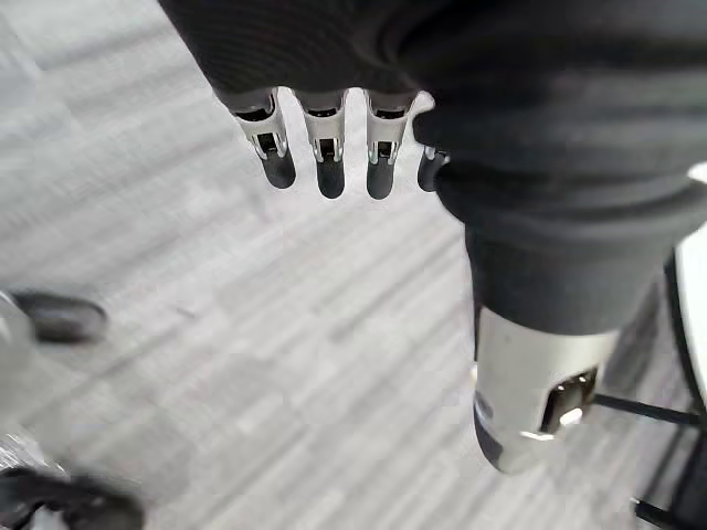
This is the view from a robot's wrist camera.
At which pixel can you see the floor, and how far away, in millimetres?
(167,332), 502 mm
